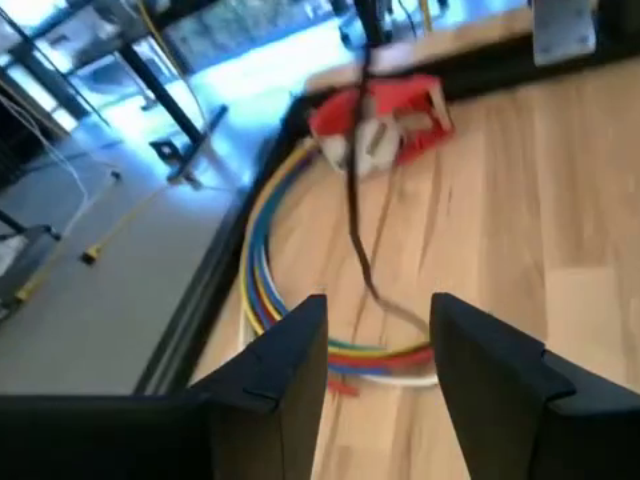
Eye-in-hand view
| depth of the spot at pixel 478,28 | 0.5 metres |
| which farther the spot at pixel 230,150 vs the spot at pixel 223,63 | the spot at pixel 223,63 |
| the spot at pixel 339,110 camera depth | 0.4 metres |
